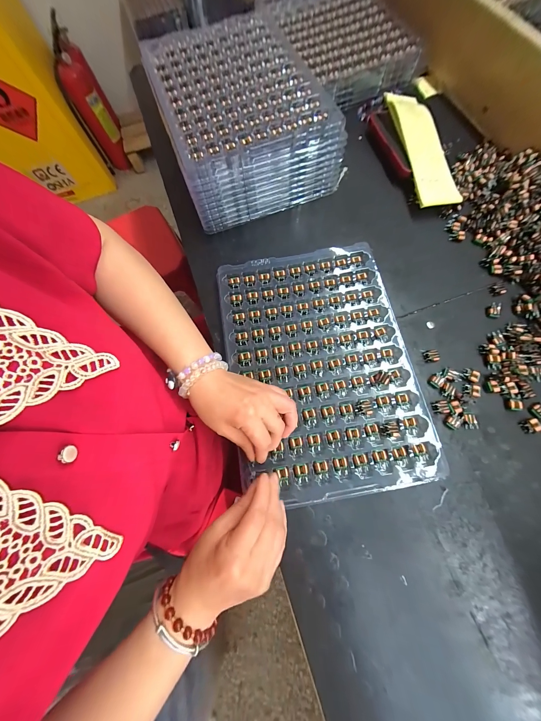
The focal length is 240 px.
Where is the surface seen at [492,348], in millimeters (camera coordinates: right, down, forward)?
(298, -15, 315)

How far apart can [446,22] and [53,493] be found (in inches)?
33.78

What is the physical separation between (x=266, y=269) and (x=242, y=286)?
0.05 metres

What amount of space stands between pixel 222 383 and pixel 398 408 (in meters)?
0.22

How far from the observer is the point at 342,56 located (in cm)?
46.3

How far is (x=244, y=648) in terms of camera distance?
78.4 cm

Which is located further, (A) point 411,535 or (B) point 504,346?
(B) point 504,346

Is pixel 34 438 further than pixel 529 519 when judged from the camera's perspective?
No

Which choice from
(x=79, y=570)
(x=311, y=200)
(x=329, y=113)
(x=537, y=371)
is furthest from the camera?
(x=311, y=200)

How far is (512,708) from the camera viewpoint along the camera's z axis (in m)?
0.22

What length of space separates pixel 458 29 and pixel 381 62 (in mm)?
131

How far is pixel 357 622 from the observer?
24.0cm

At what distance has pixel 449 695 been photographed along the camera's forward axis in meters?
0.23

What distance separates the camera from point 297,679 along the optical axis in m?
0.75

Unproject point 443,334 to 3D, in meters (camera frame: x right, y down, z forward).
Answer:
(0.246, -0.036, 0.335)

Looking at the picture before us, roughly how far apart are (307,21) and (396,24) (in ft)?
0.58

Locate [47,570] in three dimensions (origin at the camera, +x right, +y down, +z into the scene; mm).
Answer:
(-125, 118, 132)

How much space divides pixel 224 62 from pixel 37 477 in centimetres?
62.1

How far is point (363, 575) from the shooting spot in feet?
0.84

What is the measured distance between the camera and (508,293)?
13.46 inches

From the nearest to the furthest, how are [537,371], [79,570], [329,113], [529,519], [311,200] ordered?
[79,570] < [529,519] < [537,371] < [329,113] < [311,200]

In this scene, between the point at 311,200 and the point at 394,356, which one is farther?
the point at 311,200

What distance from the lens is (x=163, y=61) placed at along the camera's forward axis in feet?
1.31
